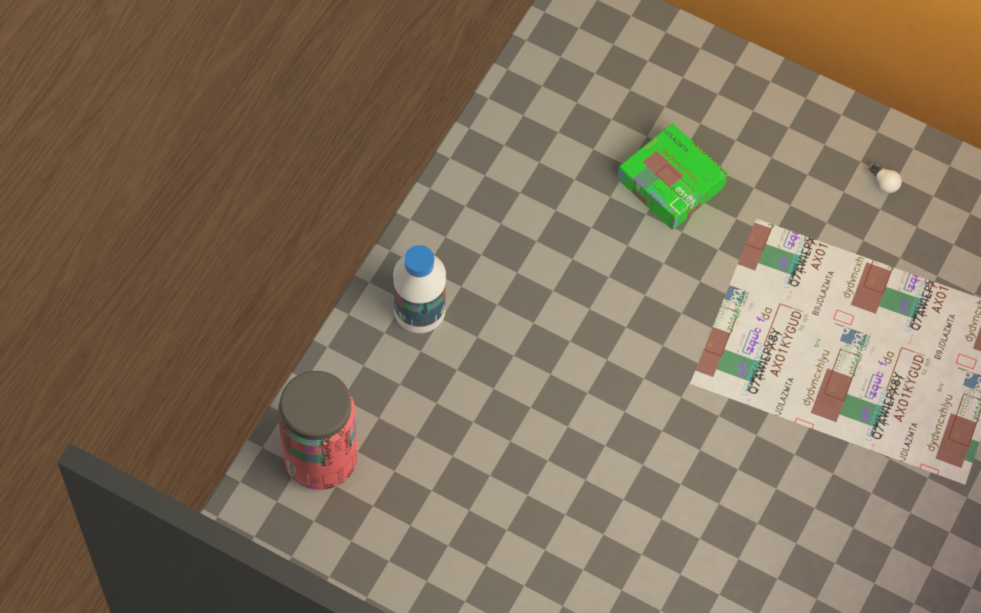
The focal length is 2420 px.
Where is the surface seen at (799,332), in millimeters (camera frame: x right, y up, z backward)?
(323, -27, -2526)

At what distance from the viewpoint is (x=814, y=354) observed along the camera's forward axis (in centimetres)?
251.5

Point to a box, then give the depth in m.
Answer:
[672,176], 2.571 m

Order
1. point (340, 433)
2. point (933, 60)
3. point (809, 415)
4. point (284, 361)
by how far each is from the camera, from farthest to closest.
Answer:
point (284, 361) → point (933, 60) → point (809, 415) → point (340, 433)

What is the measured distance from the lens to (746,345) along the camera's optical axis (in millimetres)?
2517

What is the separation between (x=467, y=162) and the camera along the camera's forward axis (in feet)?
8.55

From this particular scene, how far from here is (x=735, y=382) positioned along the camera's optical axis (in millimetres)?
2498

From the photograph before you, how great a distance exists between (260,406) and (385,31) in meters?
0.65

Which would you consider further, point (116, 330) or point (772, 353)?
point (116, 330)

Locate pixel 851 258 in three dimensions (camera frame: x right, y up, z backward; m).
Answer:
(0.383, 0.051, -2.566)

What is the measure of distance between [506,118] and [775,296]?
355 mm

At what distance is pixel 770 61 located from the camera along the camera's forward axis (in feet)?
8.77

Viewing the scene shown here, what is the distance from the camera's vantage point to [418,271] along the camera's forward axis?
2.42 meters

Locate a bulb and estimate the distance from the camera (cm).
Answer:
(886, 178), 258.5 cm

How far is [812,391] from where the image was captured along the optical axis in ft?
8.19

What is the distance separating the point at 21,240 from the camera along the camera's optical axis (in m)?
3.54

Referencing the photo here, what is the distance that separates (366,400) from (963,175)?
0.69m

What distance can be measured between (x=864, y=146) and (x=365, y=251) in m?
1.10

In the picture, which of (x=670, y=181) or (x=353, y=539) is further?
(x=670, y=181)
